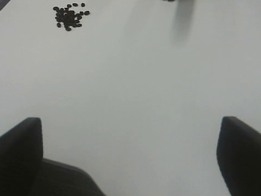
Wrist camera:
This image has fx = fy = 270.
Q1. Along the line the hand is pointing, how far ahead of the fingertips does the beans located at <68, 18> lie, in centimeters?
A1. 41.4 centimeters or so.

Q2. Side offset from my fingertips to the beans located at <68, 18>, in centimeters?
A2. 10.6 centimeters to the left.

